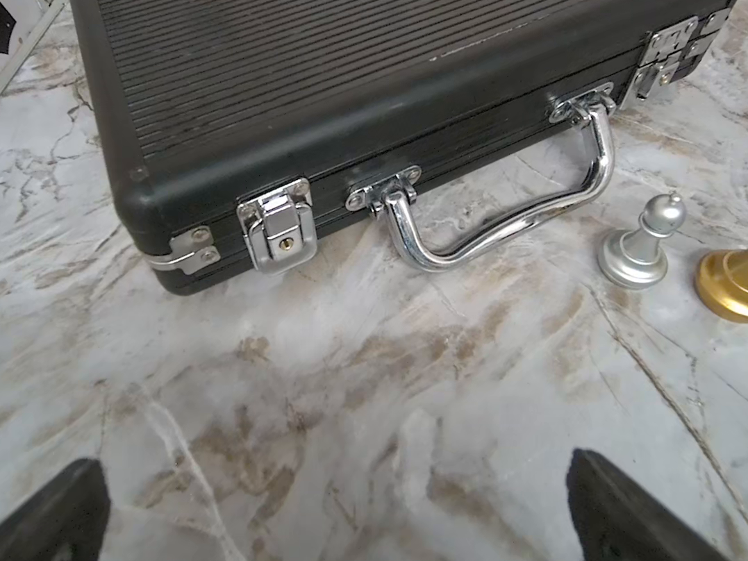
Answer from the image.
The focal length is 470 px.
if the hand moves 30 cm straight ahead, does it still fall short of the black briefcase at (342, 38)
no
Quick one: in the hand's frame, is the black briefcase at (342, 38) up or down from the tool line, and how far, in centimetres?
up 6 cm
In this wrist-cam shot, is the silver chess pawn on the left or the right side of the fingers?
right
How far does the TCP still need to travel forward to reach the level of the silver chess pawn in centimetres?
10 cm
